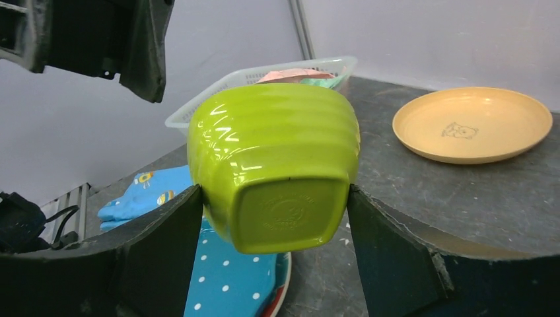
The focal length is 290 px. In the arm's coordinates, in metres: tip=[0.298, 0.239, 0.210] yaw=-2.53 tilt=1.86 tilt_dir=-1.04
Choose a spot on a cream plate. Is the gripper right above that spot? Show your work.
Cream plate: at (461, 125)
Where the gripper would land: (275, 191)
Offset right in the picture ≈ 0.250 m
Offset up in the picture ≈ 0.288 m
Picture right, in the arm's axes = (cos(yaw), sin(yaw)) = (cos(-2.53), sin(-2.53)) = (-0.819, -0.574)
Picture up, in the arm's axes = (-sin(yaw), cos(yaw)) = (0.574, -0.819)
Move = offset right · picture right + offset up · picture up = 0.250 · (-0.819, -0.574) + 0.288 · (0.574, -0.819) = (-0.039, -0.379) m
Target = tip + move = (0.298, 0.239) + (-0.039, -0.379) = (0.259, -0.140) m
Distance to move = √((-0.039)² + (-0.379)²) = 0.381 m
Lined up (within 0.02 m)? 0.381 ≥ 0.02, so no
